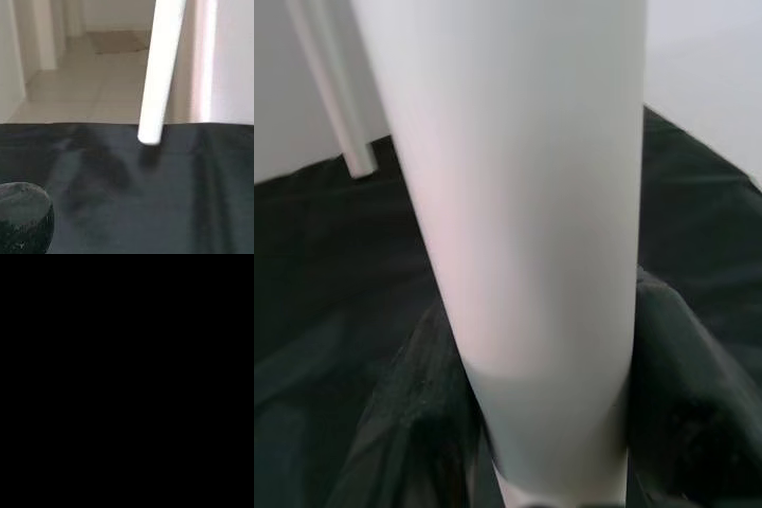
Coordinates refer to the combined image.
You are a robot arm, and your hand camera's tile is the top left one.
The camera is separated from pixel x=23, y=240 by 8.2 centimetres.
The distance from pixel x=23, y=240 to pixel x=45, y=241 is 1.2 centimetres.
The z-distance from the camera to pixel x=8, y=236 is 7.7 centimetres.
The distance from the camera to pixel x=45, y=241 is 9.4 centimetres.
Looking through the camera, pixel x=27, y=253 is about 8.4 centimetres away.
